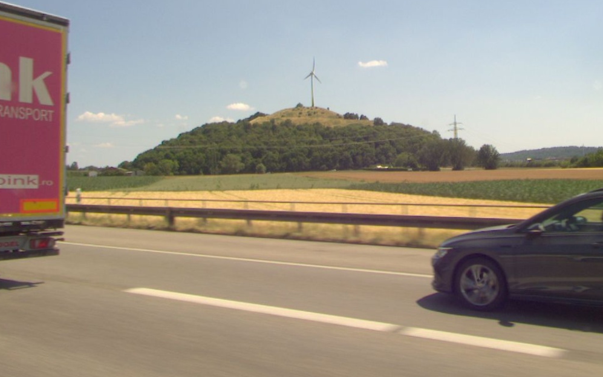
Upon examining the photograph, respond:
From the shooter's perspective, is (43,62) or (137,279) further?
(137,279)

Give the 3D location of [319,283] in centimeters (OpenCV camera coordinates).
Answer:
(30, 140, 922)

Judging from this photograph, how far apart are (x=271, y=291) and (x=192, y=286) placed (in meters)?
1.28

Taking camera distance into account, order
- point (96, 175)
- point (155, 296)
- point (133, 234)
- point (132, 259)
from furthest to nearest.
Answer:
1. point (133, 234)
2. point (132, 259)
3. point (96, 175)
4. point (155, 296)

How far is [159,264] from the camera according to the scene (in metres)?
11.6

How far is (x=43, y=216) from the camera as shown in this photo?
8.57m

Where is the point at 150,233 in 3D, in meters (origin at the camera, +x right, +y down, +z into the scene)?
(-4.49, 1.31, 18.82)

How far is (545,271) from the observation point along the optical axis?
6.39 m

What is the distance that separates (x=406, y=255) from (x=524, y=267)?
6.16m

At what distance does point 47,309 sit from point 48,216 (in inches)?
59.0

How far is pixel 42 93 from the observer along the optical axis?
8.65 meters

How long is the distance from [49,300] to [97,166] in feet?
6.46

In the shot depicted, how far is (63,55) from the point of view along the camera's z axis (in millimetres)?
8867

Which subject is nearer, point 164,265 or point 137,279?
point 137,279

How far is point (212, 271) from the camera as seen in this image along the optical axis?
35.1ft

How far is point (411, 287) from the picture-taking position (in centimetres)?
869

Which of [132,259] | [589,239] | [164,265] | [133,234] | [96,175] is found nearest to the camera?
[589,239]

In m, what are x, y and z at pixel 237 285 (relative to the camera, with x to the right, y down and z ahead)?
(-0.92, 1.40, 9.17)

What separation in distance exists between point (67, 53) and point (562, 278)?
726cm

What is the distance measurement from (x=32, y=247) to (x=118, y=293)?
133cm

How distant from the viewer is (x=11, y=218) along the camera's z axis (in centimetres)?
823

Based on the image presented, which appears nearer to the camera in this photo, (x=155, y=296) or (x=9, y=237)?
(x=155, y=296)

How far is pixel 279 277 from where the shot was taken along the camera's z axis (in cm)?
978
